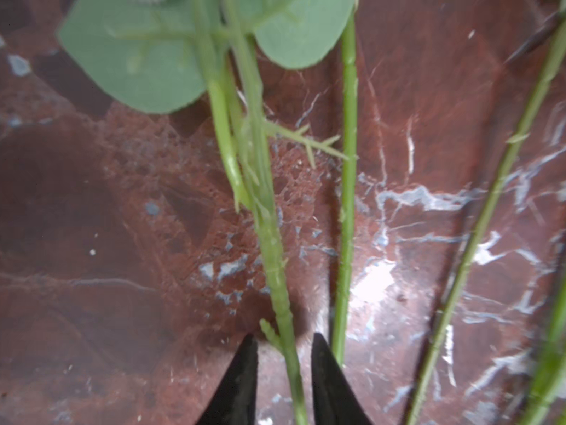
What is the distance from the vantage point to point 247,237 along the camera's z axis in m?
0.095

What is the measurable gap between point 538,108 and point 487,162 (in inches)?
1.16

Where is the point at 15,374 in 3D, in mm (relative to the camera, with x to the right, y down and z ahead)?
(-105, 59, 94)

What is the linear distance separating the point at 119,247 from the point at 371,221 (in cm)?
10.0

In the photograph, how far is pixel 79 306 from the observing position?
0.303 ft

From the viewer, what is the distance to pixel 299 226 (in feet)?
0.317

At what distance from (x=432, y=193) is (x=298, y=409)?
10.6 centimetres

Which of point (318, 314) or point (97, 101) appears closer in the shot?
point (97, 101)

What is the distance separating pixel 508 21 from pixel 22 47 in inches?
6.95

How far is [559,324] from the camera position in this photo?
0.370ft

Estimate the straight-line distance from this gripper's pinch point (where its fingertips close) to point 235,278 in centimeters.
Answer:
3.2

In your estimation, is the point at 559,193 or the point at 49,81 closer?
the point at 49,81

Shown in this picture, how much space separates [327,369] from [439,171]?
0.085 metres

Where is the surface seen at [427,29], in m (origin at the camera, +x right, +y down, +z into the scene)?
(0.055, -0.065, 0.091)

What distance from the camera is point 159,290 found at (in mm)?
95

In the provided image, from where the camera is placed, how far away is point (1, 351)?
0.301ft

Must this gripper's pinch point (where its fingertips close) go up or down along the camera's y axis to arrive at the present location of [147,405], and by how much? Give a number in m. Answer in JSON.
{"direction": "down", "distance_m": 0.026}

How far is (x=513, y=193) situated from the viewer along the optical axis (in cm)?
10.5

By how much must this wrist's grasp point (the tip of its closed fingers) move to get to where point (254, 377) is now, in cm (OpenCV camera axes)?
(-1.0, 0.6, -0.7)

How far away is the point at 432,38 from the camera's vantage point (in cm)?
9.1

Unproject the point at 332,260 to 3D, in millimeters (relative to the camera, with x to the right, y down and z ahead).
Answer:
(21, 19, 101)

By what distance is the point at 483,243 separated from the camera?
107 millimetres

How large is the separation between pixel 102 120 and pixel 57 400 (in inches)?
4.19

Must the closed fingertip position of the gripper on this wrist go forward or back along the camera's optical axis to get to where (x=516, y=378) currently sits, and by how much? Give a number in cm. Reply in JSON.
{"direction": "forward", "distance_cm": 2.7}
